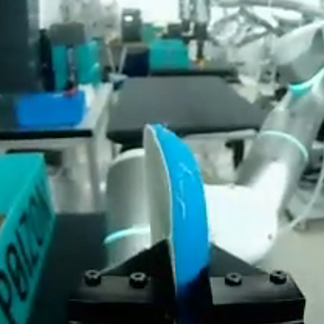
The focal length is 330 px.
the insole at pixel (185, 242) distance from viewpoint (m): 0.1
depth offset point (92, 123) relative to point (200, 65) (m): -1.6
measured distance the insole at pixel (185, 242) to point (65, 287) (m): 0.5
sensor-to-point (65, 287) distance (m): 0.5
